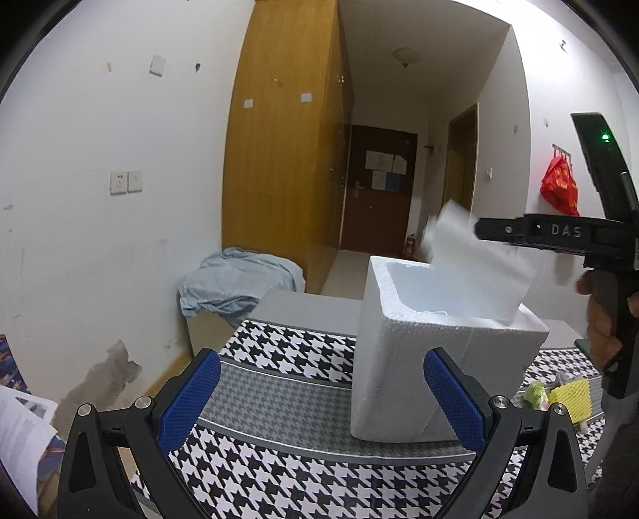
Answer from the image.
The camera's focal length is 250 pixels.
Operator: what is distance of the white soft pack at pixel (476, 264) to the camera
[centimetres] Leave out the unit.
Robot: 18.2
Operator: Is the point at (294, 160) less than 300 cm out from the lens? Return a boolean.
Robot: true
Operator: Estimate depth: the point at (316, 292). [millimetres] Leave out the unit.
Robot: 2075
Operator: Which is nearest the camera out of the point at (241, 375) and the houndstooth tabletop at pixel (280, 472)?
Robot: houndstooth tabletop at pixel (280, 472)
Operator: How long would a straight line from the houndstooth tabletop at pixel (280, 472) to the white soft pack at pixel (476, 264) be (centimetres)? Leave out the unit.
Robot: 26.7
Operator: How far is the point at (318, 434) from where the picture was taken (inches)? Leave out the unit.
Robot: 9.2
